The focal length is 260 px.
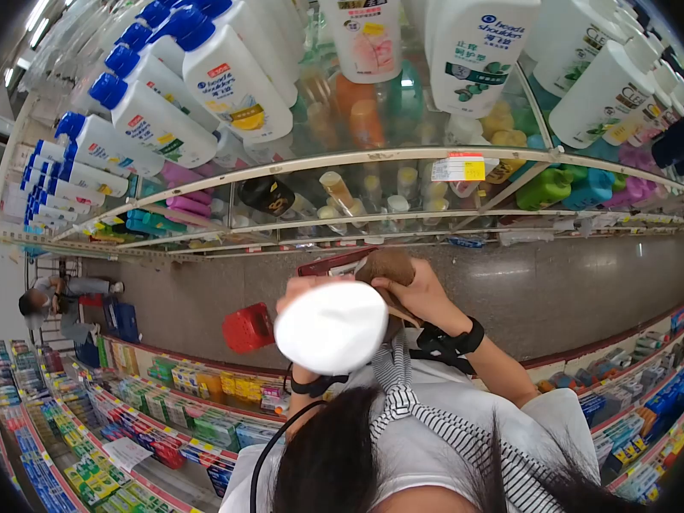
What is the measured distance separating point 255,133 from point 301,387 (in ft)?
1.137

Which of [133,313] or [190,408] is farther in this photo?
[133,313]

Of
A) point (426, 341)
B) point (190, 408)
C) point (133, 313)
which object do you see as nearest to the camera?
point (426, 341)

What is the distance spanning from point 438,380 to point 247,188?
1.633ft

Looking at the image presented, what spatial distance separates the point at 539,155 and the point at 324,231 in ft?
3.379

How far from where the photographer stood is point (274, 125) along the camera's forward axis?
0.297 metres

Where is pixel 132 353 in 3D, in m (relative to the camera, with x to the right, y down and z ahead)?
(-1.564, 0.736, 1.385)

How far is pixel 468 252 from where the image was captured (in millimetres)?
1306

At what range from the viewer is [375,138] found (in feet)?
1.680

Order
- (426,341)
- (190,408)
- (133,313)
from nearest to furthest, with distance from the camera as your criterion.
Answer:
(426,341)
(190,408)
(133,313)

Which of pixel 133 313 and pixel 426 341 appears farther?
pixel 133 313

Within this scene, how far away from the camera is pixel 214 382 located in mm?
1252

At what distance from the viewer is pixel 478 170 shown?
0.276m

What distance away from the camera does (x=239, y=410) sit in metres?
1.015

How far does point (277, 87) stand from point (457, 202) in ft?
2.601

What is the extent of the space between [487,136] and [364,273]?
16.59 inches

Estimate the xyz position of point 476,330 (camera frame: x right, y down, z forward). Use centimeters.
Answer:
(18.2, 10.0, 31.1)

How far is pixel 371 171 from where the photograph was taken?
0.859 m

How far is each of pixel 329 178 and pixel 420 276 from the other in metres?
0.275

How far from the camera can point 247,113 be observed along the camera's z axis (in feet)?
0.830

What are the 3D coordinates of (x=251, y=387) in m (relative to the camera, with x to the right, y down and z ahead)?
(-0.475, 0.694, 1.199)

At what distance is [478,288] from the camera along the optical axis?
52.16 inches
